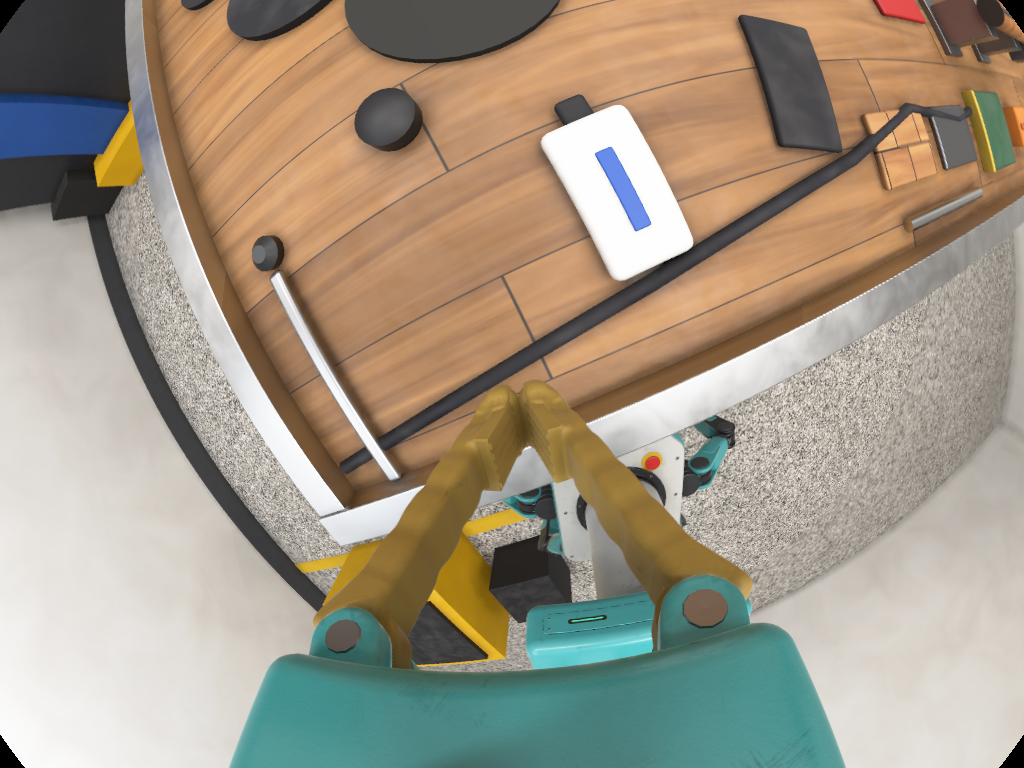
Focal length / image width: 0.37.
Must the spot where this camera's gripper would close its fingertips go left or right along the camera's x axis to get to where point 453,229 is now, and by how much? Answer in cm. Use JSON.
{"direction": "left", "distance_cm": 4.8}

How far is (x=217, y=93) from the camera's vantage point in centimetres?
20.6

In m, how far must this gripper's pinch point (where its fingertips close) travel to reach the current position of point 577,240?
0.149

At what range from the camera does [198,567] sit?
1.063 metres

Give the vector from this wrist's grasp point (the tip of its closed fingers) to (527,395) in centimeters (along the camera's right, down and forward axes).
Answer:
(0.1, -0.9, -1.9)

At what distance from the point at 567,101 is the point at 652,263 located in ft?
0.435

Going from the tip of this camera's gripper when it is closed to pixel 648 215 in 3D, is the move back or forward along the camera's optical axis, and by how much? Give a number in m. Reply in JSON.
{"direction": "forward", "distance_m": 0.053}

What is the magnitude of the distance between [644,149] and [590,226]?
0.070 meters

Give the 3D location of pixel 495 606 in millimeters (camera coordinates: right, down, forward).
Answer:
(-66, 893, 1319)

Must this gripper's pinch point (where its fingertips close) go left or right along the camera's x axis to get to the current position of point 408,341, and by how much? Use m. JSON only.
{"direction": "left", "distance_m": 0.089}

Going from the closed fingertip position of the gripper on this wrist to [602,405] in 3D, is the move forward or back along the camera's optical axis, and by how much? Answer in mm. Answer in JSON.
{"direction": "forward", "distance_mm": 107}

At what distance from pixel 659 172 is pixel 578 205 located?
0.211 ft

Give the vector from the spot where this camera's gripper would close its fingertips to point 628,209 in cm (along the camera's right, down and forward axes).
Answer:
(7.4, -13.2, 5.0)

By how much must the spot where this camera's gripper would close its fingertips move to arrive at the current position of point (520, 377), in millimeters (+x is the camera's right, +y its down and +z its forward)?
(2, -19, 122)

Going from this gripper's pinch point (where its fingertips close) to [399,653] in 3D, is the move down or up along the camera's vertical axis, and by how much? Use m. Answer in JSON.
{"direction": "down", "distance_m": 0.051}

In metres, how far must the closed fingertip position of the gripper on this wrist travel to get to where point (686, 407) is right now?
0.153

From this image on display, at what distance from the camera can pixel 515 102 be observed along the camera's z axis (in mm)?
220

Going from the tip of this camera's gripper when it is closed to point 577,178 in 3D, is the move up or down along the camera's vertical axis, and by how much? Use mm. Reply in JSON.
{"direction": "up", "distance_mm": 152}

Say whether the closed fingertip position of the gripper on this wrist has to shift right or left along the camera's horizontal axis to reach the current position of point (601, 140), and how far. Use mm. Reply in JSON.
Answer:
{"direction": "right", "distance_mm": 56}

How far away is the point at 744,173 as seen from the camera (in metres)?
0.224
